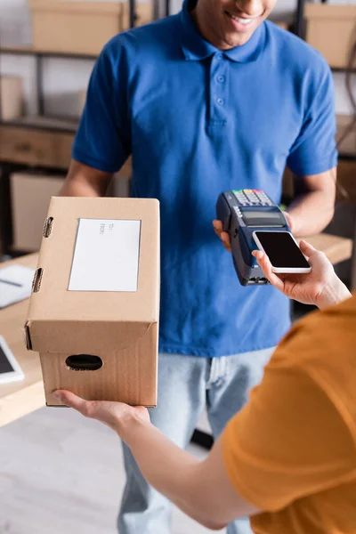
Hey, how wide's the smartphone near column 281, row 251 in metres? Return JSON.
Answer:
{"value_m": 0.06}
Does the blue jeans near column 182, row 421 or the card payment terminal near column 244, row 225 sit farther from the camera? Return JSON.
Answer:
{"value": "blue jeans"}
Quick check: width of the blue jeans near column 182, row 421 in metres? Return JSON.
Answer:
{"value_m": 0.39}
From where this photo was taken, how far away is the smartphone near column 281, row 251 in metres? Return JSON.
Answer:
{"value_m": 1.53}
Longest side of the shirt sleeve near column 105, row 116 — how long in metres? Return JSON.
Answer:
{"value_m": 0.24}
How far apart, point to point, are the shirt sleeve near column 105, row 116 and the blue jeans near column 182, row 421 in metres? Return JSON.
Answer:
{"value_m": 0.61}
